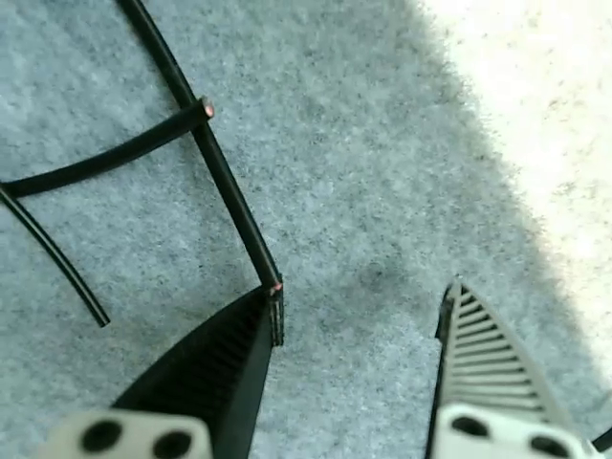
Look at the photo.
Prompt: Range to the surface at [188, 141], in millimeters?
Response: 127 mm, roughly.

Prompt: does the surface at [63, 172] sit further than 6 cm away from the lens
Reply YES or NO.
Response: YES

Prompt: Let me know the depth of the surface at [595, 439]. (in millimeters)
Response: The depth is 178 mm.

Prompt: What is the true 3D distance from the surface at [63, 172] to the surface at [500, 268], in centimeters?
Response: Around 14.0 cm.

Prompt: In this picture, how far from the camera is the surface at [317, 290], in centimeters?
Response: I'd estimate 14.8 cm.

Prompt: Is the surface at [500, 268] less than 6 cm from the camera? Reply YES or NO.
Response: NO

